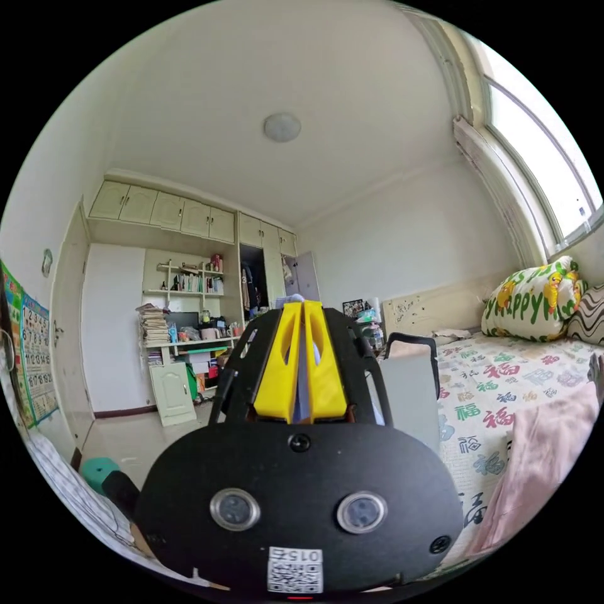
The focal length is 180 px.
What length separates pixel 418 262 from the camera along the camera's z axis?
210.7cm

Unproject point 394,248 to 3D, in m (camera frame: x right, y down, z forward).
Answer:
(1.329, -0.824, 2.329)

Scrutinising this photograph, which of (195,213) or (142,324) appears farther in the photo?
(195,213)

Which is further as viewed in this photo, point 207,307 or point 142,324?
point 207,307

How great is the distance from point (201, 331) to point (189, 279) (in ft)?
2.735

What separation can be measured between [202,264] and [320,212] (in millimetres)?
2299

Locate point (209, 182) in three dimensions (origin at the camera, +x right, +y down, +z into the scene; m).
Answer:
(-1.322, -1.734, 1.955)

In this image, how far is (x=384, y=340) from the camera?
7.424 ft

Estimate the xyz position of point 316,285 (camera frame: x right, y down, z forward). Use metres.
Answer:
(0.246, -0.349, 3.167)

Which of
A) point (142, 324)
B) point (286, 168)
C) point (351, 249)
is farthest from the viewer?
point (351, 249)

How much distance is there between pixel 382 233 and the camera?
2436mm

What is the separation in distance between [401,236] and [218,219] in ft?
9.028

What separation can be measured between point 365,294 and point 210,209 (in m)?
2.705

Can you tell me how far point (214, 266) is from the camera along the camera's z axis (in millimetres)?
2660

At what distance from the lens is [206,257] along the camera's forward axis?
2684 millimetres

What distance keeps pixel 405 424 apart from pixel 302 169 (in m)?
2.858

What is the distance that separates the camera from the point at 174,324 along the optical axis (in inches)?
71.89

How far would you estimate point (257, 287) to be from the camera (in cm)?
279.6

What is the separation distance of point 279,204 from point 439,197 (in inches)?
100.32

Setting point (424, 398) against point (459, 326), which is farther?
point (459, 326)

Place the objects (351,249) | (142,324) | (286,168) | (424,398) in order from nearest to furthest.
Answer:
(424,398), (142,324), (286,168), (351,249)

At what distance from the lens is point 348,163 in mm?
2013

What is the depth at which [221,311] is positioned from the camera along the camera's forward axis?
8.828ft
